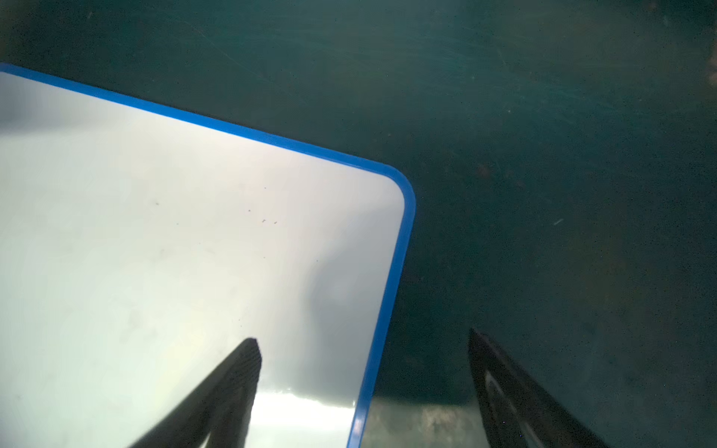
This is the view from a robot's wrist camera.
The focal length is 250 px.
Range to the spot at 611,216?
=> Approximately 13.2 cm.
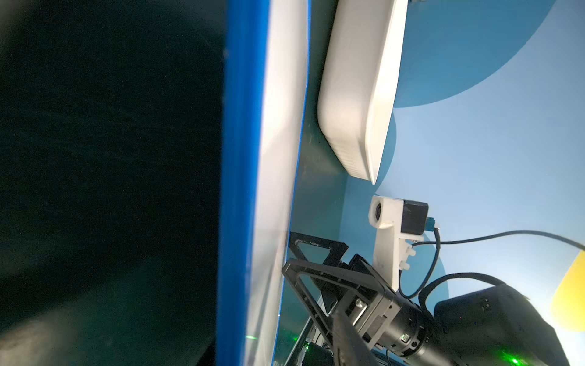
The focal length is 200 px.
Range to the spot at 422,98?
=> Approximately 48.7 cm.
